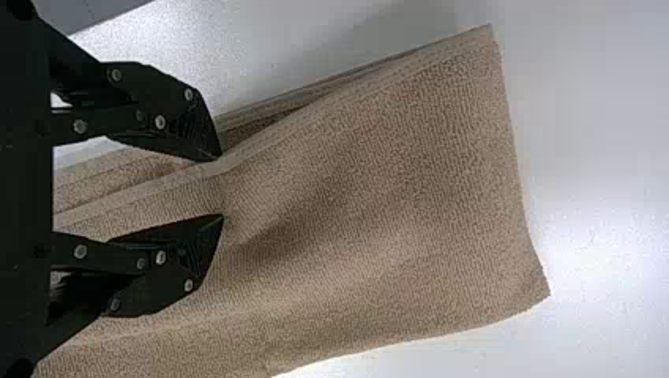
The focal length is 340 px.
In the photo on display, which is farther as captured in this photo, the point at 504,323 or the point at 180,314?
the point at 504,323

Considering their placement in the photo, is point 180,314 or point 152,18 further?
point 180,314

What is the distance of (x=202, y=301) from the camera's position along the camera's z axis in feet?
0.703

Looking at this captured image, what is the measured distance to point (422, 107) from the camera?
0.195 metres

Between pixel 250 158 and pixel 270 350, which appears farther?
pixel 270 350

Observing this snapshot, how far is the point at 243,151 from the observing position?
196 millimetres

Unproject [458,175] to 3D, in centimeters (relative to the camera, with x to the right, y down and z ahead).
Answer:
(7.0, -0.7, 20.1)

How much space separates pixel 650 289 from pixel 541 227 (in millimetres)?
104

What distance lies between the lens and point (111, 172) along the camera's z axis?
202mm

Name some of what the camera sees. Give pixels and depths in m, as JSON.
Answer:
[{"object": "layered brown towel", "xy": [395, 197], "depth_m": 0.206}]

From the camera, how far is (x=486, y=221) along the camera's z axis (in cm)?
20.7

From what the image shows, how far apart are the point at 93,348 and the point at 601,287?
1.192 ft

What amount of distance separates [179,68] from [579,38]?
0.747ft

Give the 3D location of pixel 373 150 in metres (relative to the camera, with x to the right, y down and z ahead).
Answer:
(0.020, -0.022, 0.202)

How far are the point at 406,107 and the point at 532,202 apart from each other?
0.354 feet

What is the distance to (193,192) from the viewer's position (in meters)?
0.205

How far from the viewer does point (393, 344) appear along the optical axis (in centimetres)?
23.1

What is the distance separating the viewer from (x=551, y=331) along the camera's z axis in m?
0.254
